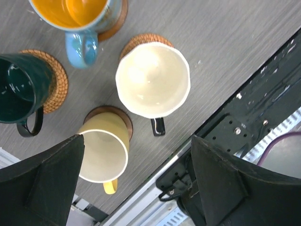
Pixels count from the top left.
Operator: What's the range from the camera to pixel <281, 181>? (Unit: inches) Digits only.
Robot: 2.6
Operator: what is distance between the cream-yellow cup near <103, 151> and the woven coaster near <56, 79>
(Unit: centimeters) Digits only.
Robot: 14.0
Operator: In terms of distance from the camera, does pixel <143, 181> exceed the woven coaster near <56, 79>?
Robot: Yes.
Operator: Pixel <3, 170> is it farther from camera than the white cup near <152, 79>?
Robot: No.
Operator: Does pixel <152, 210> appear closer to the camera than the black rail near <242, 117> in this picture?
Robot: No.
